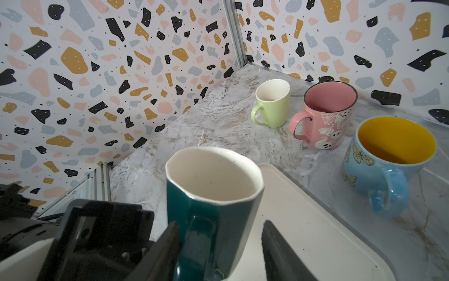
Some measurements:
Q1. Which one is closer up, the pink ghost-print mug at pixel [331, 97] or the pale green mug at pixel [273, 90]? Tell me briefly.
A1. Going with the pink ghost-print mug.

Q2. Checking: how far is the pink ghost-print mug at pixel [331, 97] from the pale green mug at pixel [273, 90], in cm? Tell me briefly.
A2. Just about 13.4 cm.

Q3. Across, is the pale green mug at pixel [273, 90] bigger than 10 cm? Write 1 for yes and 0 for no.
A3. 0

